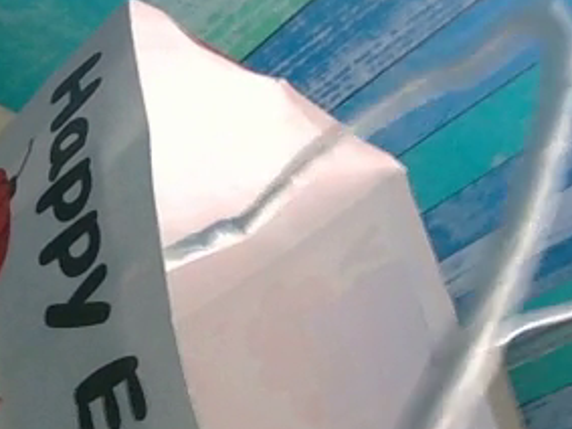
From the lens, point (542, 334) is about 1049 mm away.
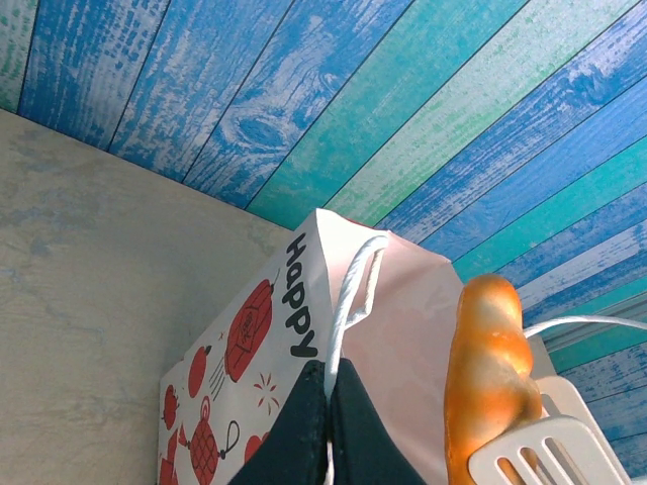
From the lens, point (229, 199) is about 563 mm away.
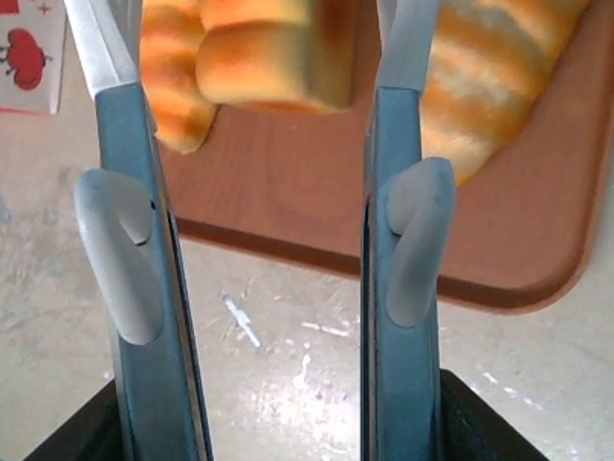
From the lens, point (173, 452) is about 78 mm away.
